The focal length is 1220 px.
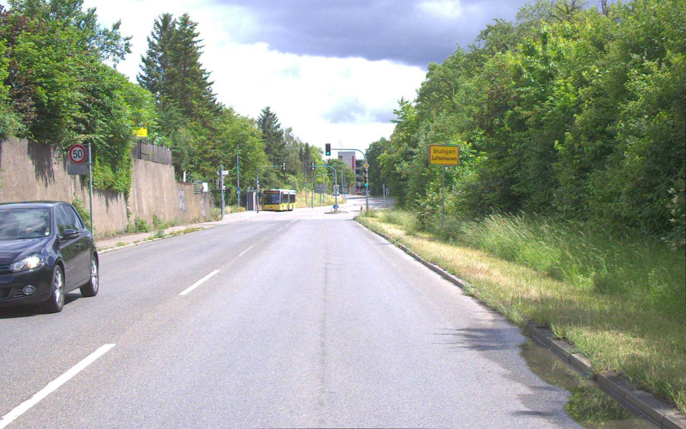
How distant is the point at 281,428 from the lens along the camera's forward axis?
805 centimetres

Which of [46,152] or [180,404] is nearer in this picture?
[180,404]

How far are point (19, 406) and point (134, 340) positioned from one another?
12.5 feet

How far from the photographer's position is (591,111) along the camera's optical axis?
32.6 metres

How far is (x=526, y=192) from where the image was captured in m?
37.9

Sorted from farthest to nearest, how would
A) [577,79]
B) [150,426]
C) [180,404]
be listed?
[577,79]
[180,404]
[150,426]

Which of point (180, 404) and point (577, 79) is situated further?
point (577, 79)

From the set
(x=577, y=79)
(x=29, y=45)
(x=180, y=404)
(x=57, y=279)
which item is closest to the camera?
(x=180, y=404)

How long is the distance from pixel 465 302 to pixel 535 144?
18.9 metres

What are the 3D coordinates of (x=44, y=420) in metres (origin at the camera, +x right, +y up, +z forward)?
(-1.97, -1.39, 8.15)

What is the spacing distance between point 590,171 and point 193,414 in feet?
76.4

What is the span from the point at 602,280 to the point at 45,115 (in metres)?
21.5

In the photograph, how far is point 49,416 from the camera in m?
8.32

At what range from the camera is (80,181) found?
42.1m

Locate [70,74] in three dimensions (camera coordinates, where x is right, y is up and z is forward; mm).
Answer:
(-8268, 4111, 37474)

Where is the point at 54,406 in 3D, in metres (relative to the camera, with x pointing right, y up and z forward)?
(-2.00, -1.37, 8.59)

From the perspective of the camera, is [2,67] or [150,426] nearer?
[150,426]

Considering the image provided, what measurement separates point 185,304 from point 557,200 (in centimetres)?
1986

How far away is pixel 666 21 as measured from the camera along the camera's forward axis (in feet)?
88.6

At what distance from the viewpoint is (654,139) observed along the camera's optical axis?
23.1m

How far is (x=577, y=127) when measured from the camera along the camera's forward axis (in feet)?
107

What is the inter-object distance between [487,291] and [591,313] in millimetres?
4316

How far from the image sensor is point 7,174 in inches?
1275
